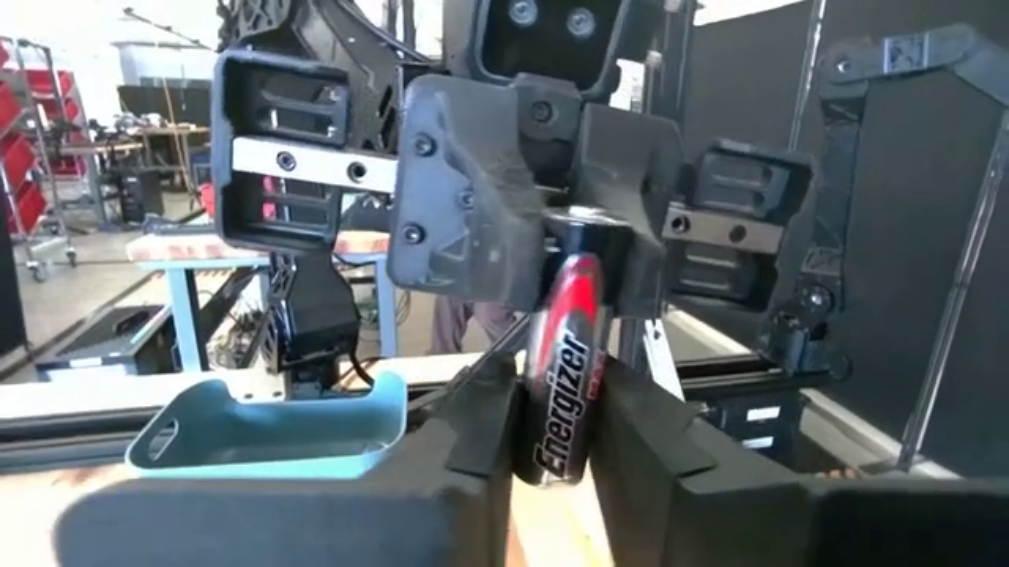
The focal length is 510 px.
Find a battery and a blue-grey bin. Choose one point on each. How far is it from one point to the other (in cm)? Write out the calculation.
Battery: pixel (569, 329), depth ≈ 8.5 cm
Blue-grey bin: pixel (320, 438), depth ≈ 49.8 cm
Offset across the image ≈ 23.9 cm
Depth offset = 49.8 - 8.5 = 41.3 cm
Distance = √(offset across the image² + depth offset²) = √(23.9² + 41.3²) = 47.7 cm
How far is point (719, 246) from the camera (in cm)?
17.4
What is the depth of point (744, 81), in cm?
254.1
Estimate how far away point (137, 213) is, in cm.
525.7
